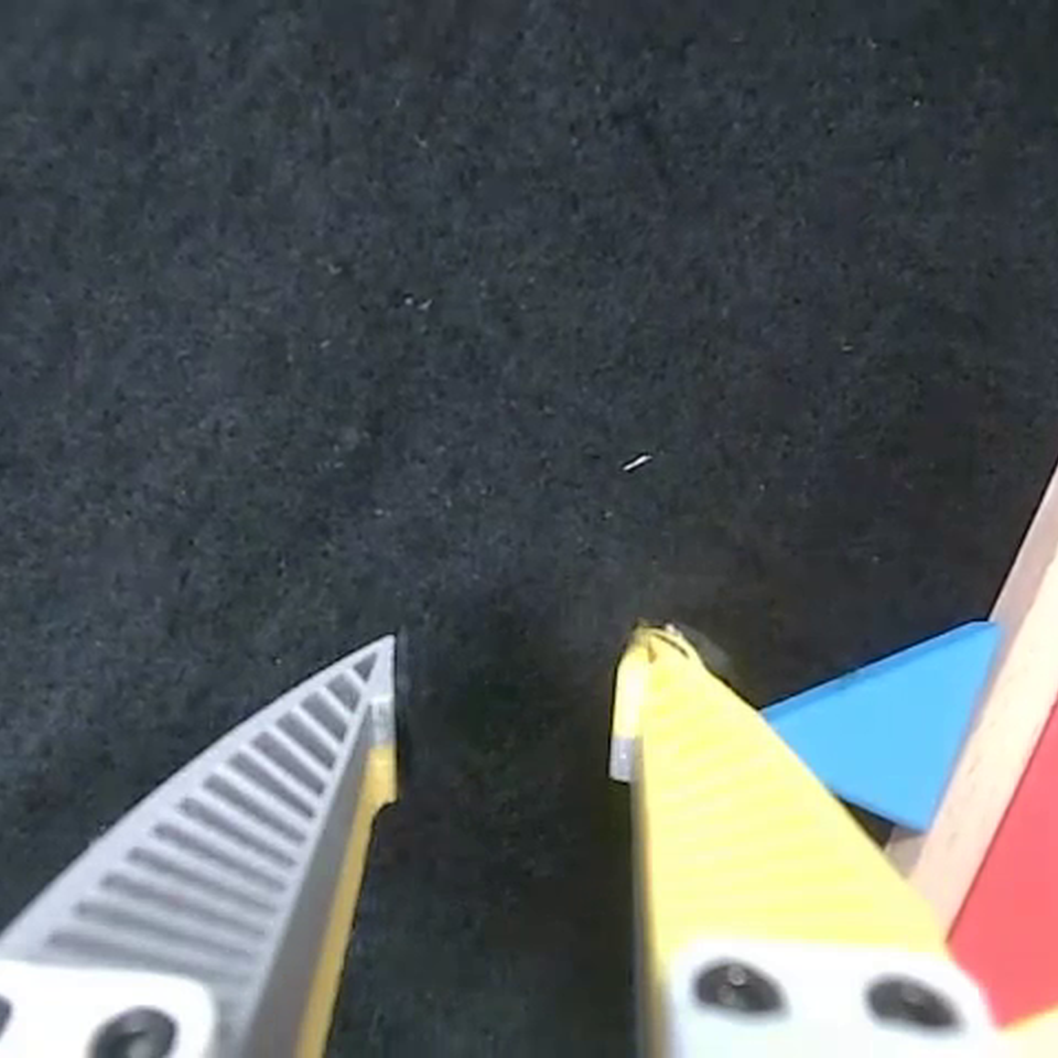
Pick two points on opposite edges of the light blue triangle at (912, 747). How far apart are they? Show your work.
Real size ~ 2.3 cm
Edges: (877, 662), (936, 805)
Apparent size = sqrt((936 - 877)**2 + (805 - 662)**2) = 155 px
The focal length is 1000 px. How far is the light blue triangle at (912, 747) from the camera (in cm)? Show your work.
Depth = focal length * real size / apparent size = 1000 * 2.3 / 155 = 14.8 cm
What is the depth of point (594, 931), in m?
0.149
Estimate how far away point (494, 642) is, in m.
0.149
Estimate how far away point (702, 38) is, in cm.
15.7
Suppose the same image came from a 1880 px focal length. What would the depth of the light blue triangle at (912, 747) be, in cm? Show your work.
Depth = focal length * real size / apparent size = 1880 * 2.3 / 155 = 27.9 cm
